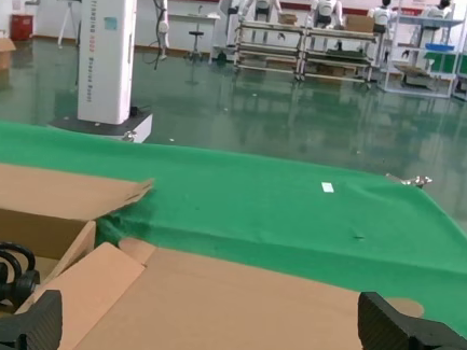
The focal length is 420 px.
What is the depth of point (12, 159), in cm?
72.0
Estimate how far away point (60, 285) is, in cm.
34.0
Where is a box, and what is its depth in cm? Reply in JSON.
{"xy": [356, 24], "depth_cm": 578.6}
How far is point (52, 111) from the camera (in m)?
3.77
